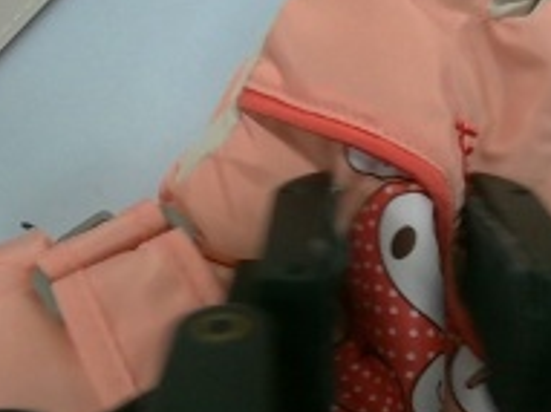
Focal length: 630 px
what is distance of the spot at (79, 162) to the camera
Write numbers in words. Fifteen centimetres.
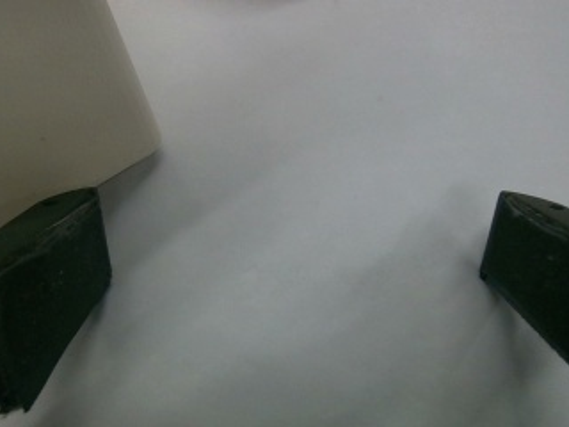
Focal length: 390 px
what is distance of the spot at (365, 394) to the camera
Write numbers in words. Nine centimetres.
